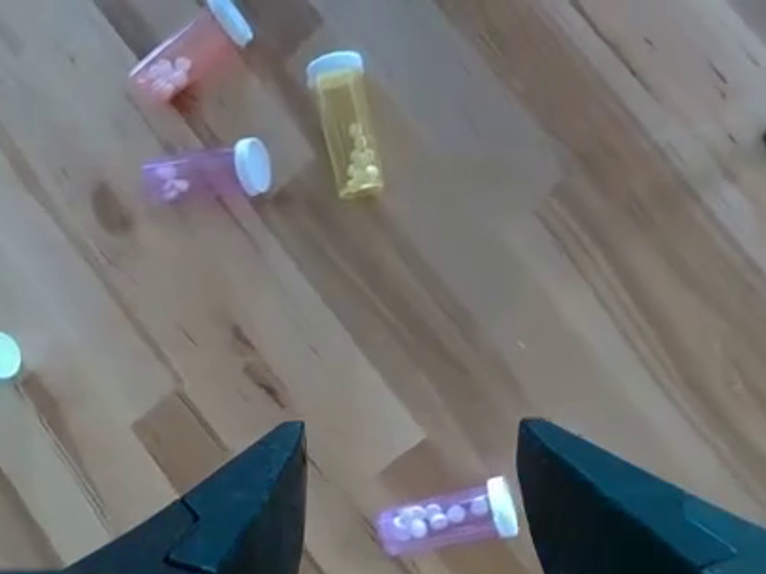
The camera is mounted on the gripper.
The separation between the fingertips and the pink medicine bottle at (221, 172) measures two hundred forty-nine millimetres.
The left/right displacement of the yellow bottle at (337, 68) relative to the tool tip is twenty-four millimetres left.
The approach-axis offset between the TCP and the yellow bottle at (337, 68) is two hundred twenty-two millimetres.
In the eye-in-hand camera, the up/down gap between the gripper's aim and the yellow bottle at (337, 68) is seventy-four millimetres up.
